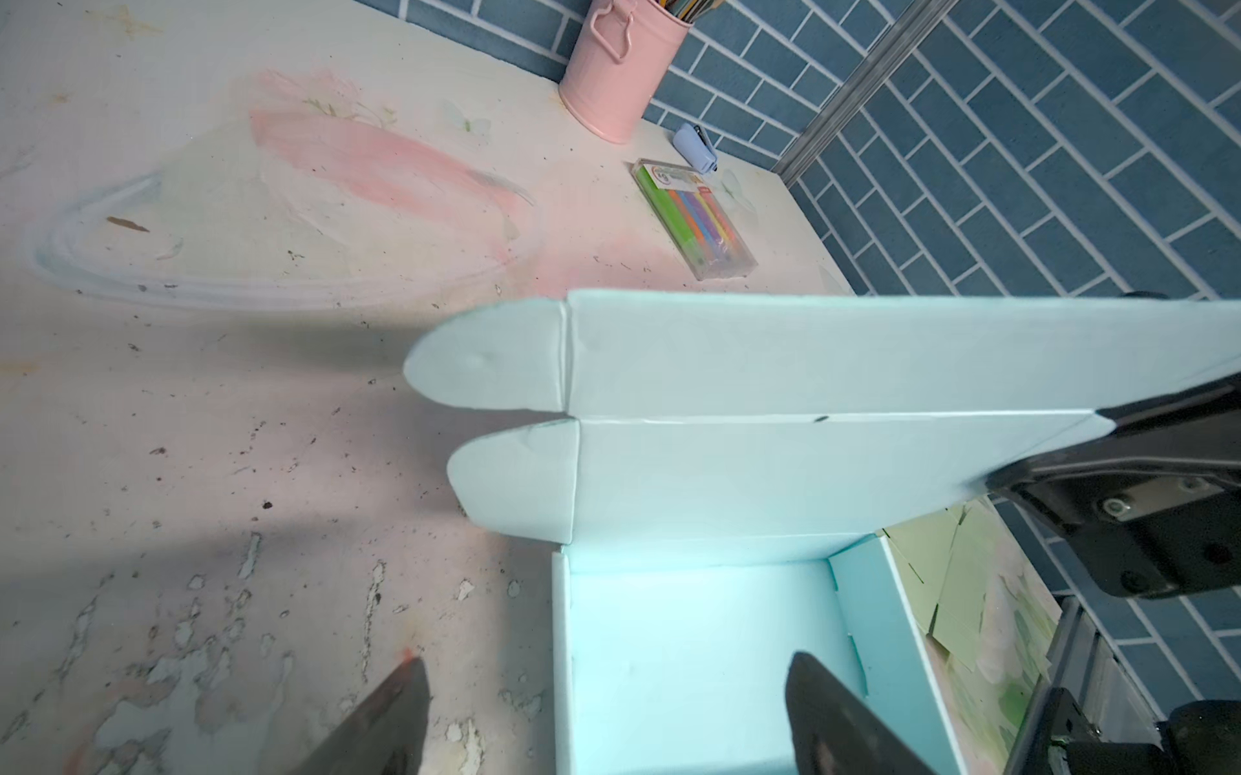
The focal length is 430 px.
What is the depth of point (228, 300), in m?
0.209
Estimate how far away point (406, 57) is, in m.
0.367
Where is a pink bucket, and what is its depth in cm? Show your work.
Position in the image: (631, 36)
Opposite edges: (577, 41), (658, 85)
Apparent span = √((658 − 577)² + (85 − 41)²) = 92 px
Physical span ≈ 8.9 cm
Depth = focal length × physical span / apparent span = 430 × 8.9 / 92 = 41.6 cm
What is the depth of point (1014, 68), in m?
0.570
